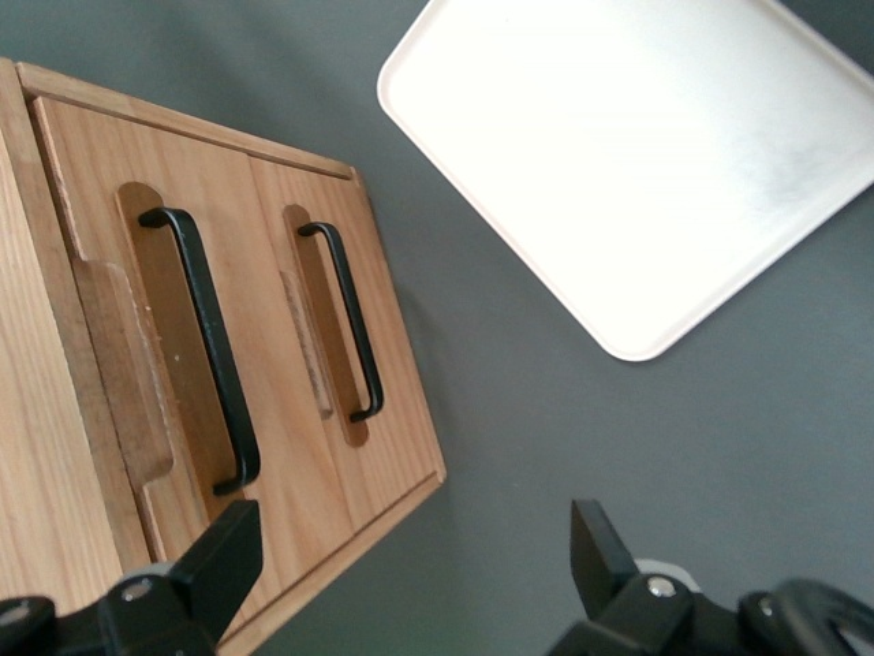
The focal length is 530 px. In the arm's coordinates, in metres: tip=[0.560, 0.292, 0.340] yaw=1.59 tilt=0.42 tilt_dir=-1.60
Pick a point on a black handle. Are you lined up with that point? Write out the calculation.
Black handle: at (159, 217)
Going straight down, the gripper lands at: (594, 345)
Error right in the image ≈ -0.202 m
Error up in the image ≈ 0.103 m
Image right, in the arm's axes = (cos(yaw), sin(yaw)) = (cos(1.59), sin(1.59)) = (-0.019, 1.000)
Image up, in the arm's axes = (-sin(yaw), cos(yaw)) = (-1.000, -0.019)
Move = error right · image right + error up · image up = -0.202 · (-0.019, 1.000) + 0.103 · (-1.000, -0.019) = (-0.099, -0.204) m
New position = tip + move = (0.560, 0.292) + (-0.099, -0.204) = (0.461, 0.088) m
Length of the move = √((-0.099)² + (-0.204)²) = 0.227 m
Lined up (within 0.02 m)? 0.227 ≥ 0.02, so no
